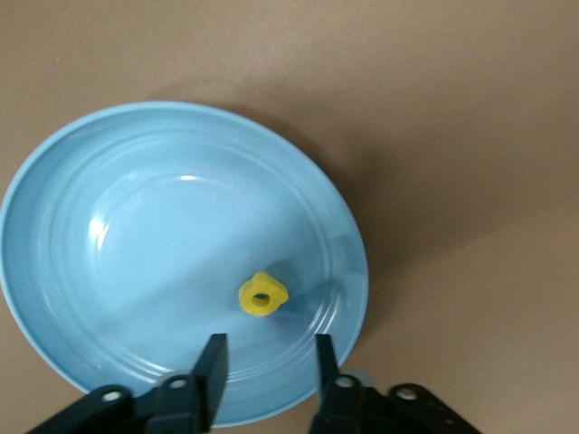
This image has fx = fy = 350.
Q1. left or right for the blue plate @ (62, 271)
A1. left

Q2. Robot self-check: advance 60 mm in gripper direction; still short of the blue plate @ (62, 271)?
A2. no

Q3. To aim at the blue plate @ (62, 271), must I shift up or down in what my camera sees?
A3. up

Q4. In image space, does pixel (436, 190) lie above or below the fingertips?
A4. above

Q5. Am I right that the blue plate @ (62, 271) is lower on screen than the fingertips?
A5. no

